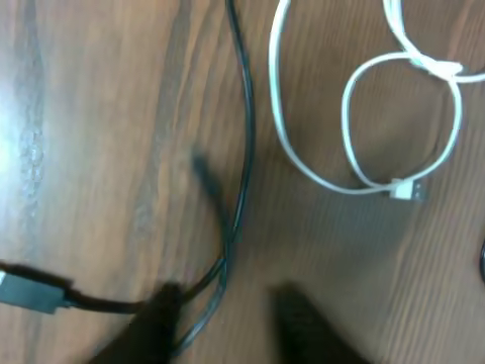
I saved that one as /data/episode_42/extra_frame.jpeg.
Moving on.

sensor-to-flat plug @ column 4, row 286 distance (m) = 0.146
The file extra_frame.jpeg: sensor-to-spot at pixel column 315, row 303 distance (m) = 0.226
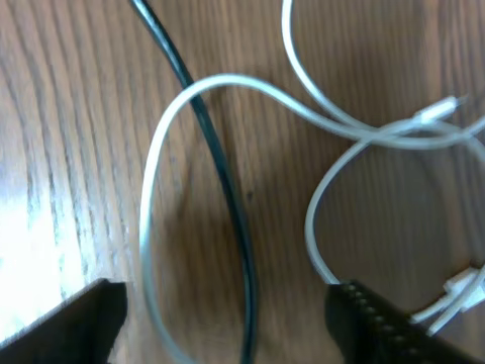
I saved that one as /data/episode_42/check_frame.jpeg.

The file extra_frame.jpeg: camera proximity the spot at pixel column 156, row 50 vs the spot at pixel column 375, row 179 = spot at pixel column 156, row 50
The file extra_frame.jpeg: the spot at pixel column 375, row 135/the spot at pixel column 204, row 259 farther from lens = spot at pixel column 375, row 135
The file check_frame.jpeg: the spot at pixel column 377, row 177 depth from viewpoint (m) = 0.151
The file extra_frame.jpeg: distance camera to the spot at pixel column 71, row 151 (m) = 0.150
